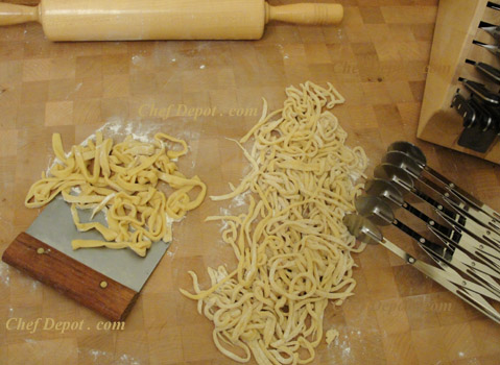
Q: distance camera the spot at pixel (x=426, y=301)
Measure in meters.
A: 0.865
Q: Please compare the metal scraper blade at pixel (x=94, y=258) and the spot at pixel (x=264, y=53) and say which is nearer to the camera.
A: metal scraper blade at pixel (x=94, y=258)
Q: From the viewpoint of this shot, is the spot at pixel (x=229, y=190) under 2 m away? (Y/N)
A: Y
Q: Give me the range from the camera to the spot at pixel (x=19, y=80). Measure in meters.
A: 0.965
